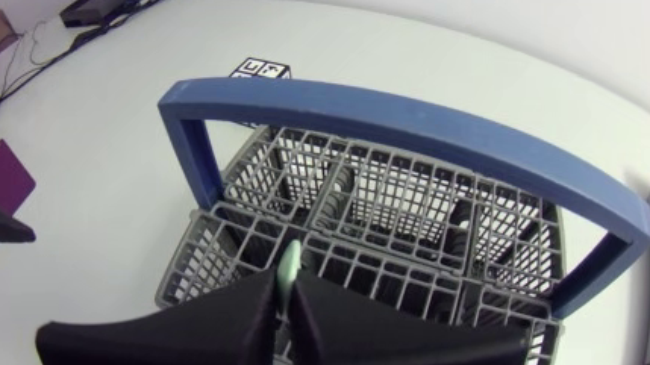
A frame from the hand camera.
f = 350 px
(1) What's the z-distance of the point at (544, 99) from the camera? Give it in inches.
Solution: about 16.8in
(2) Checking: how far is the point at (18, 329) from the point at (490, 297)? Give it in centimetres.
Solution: about 45.8cm
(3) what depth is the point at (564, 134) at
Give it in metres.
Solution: about 0.385m
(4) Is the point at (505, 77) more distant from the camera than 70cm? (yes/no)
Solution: no
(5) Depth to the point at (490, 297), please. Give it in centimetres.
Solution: about 15.5cm
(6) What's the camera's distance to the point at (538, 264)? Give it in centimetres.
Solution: about 16.9cm
